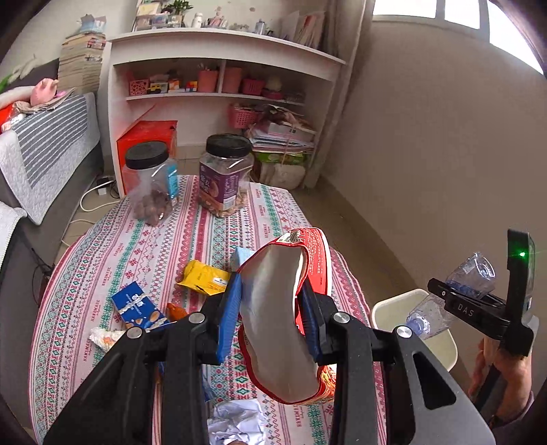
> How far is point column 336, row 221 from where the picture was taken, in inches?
39.0
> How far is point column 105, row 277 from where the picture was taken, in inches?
11.2
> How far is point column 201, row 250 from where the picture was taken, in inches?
15.1
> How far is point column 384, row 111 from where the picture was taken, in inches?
27.8
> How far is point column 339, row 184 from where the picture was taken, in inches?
41.1
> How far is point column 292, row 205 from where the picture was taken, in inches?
21.9
